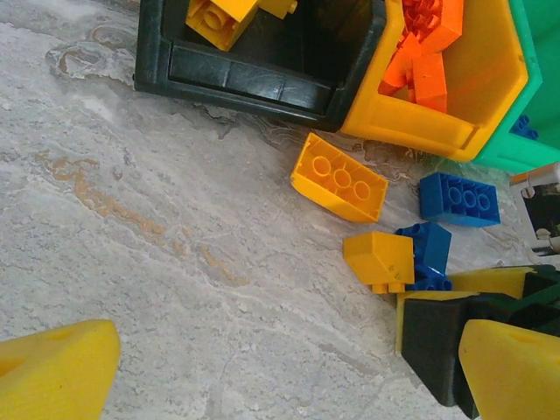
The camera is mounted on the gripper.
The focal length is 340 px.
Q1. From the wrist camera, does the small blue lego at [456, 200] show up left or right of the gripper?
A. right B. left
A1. A

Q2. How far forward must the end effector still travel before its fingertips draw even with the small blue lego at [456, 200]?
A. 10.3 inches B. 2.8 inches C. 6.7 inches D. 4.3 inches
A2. C

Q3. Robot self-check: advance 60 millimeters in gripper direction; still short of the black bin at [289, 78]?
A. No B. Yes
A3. B

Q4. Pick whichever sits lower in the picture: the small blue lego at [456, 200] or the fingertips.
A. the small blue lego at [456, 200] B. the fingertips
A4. B

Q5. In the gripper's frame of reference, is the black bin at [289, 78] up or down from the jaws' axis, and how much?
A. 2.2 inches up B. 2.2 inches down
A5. A

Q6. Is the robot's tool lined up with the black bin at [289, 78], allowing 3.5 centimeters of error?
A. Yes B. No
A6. B

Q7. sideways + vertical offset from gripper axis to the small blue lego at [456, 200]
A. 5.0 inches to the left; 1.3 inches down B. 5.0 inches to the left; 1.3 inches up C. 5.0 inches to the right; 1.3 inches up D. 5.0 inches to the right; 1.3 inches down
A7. D

